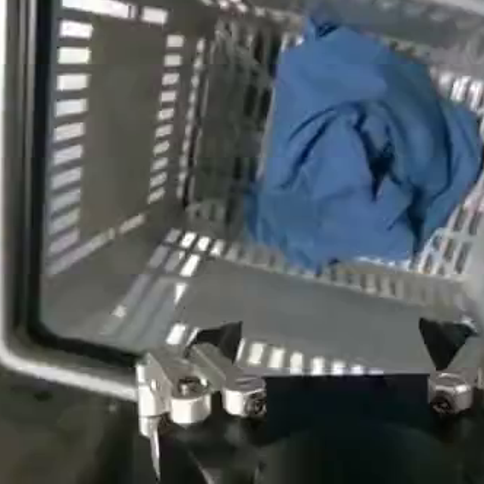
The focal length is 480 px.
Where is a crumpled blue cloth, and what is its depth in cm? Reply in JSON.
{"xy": [357, 153], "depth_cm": 35.4}
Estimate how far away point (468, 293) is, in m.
0.458
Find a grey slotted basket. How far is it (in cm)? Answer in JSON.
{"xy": [24, 239], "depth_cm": 28.7}
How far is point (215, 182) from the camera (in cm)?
46.2
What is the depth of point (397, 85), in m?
0.367
